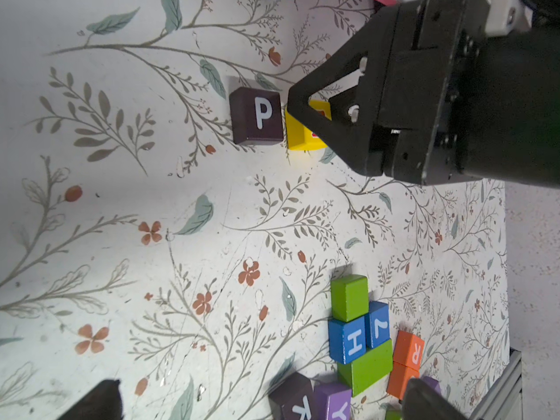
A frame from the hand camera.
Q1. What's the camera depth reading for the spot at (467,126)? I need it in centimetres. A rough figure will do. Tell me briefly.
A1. Around 13 centimetres.

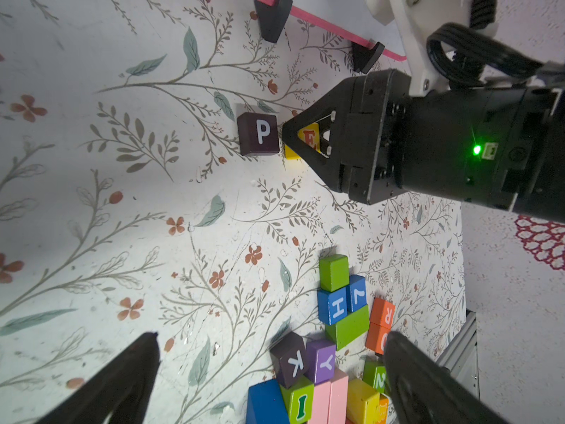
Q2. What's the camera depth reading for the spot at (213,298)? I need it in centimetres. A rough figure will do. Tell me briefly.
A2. Around 18 centimetres.

